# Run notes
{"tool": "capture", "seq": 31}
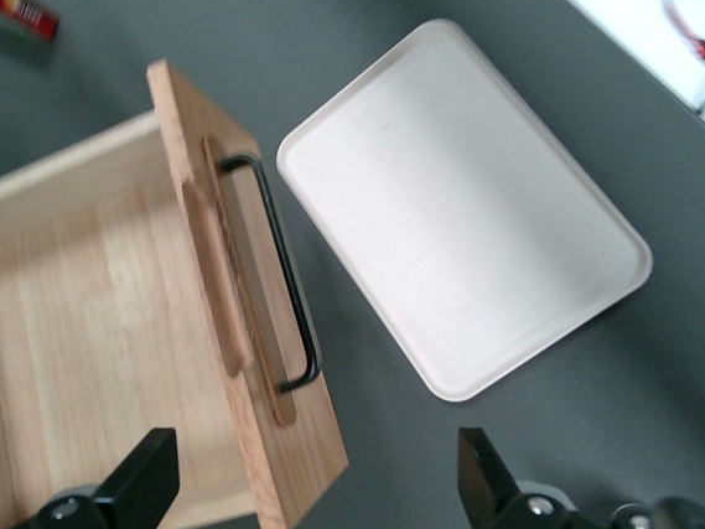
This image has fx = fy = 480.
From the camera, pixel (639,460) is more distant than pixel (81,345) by 0.066 meters.
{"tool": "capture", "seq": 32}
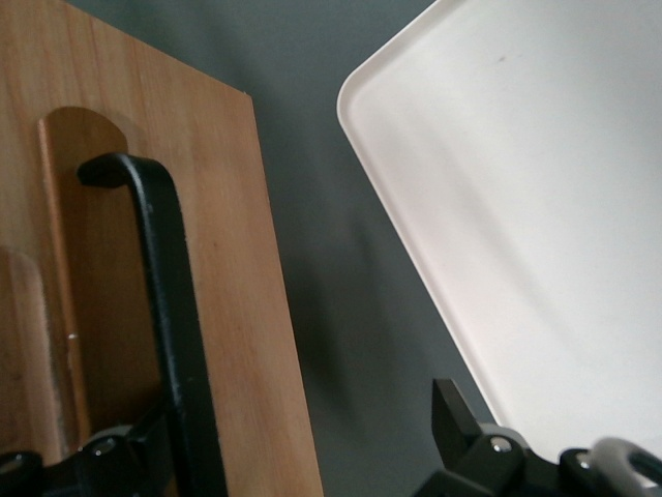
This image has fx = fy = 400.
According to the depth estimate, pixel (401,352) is 0.357 meters from the camera.
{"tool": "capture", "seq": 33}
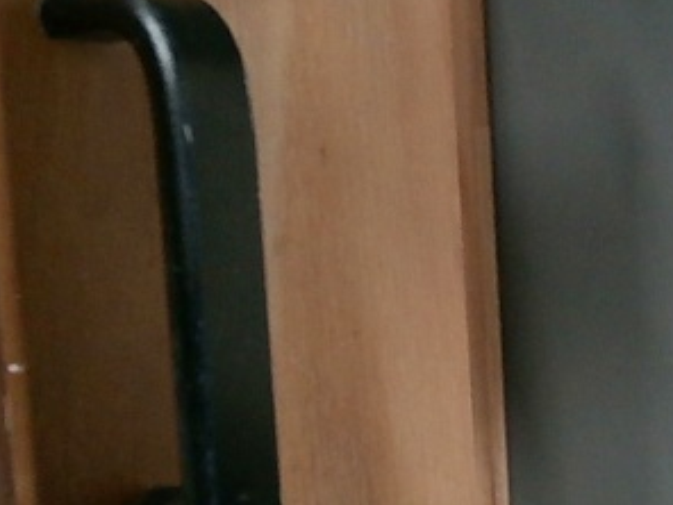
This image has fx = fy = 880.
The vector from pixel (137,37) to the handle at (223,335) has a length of 0.042 meters.
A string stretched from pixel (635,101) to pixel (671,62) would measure 0.023 meters.
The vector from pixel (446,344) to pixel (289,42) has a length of 0.089 meters.
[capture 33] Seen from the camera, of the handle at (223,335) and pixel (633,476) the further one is pixel (633,476).
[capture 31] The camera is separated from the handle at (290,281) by 0.310 meters.
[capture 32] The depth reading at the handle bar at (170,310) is 0.115 meters.
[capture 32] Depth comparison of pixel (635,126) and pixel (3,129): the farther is pixel (635,126).
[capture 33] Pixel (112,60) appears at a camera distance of 0.146 meters.
